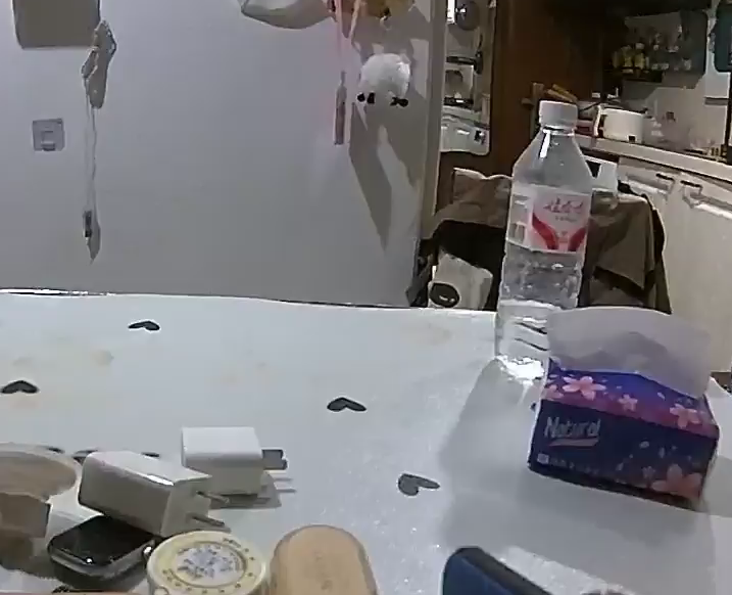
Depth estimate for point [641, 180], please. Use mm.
2433

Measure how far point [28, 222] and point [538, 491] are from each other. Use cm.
105.9

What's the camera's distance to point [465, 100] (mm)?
3330

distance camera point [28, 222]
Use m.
1.203

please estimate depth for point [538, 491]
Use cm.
42.2

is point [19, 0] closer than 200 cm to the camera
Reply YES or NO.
YES

